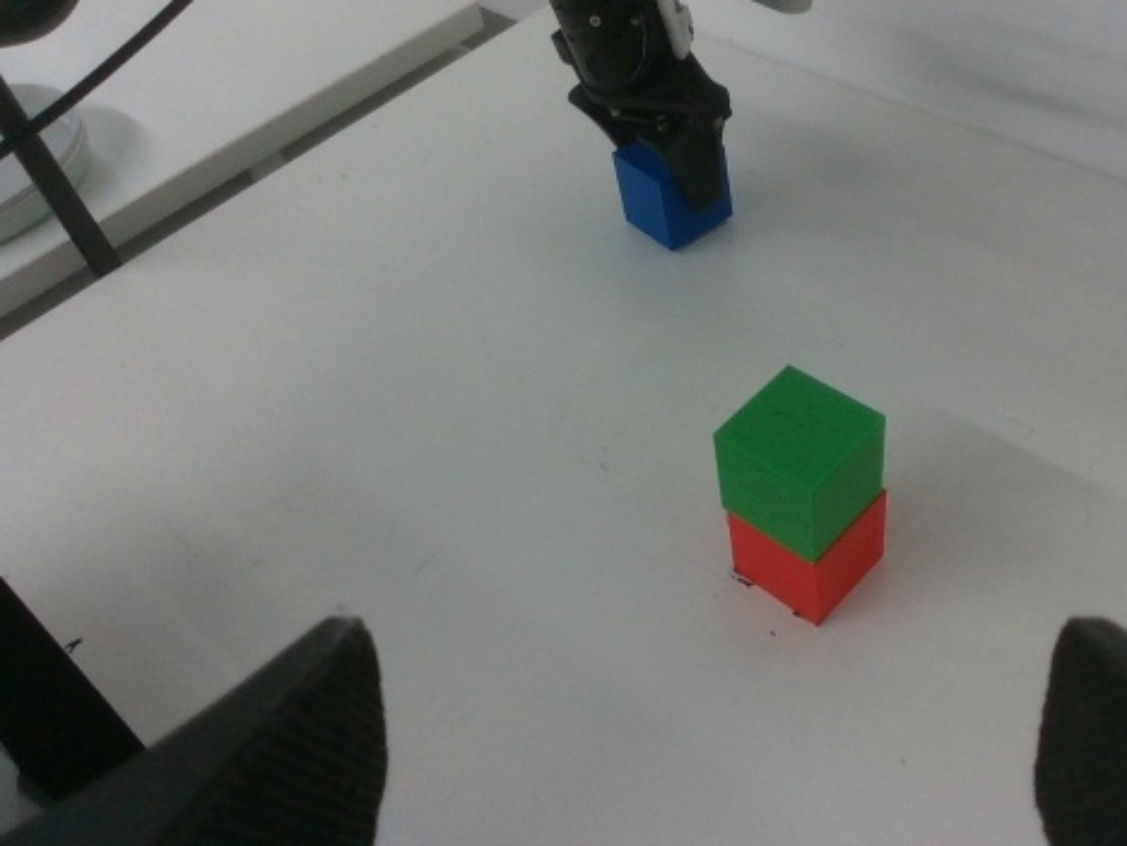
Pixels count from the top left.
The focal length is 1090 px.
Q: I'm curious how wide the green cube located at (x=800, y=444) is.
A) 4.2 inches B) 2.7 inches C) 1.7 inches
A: B
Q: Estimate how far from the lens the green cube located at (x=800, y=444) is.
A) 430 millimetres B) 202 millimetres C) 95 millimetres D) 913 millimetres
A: A
